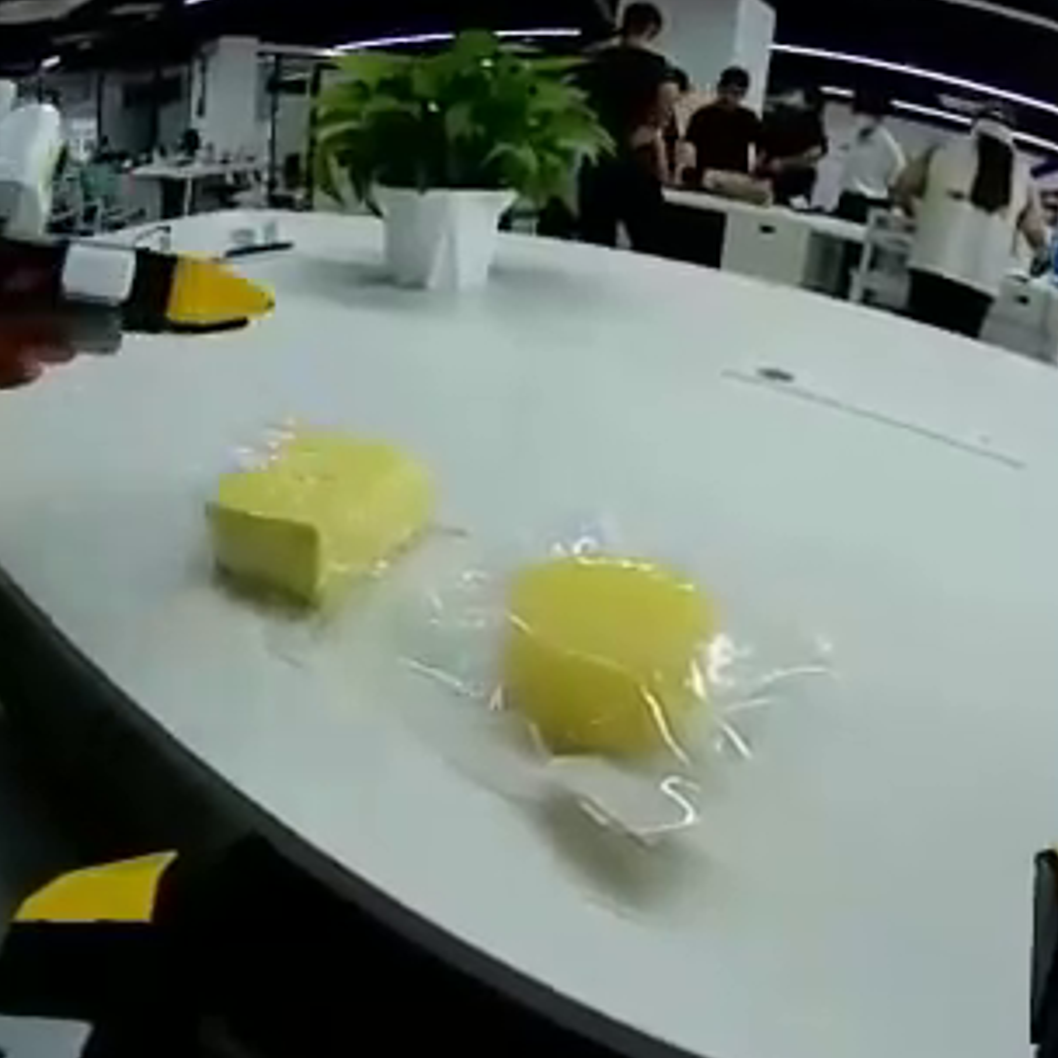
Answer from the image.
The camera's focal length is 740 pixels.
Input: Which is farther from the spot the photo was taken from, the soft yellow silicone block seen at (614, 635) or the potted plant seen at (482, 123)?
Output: The potted plant.
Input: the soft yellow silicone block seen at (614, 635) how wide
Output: Around 2.7 inches.
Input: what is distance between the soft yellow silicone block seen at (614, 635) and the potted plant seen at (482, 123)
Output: Around 28.0 inches.
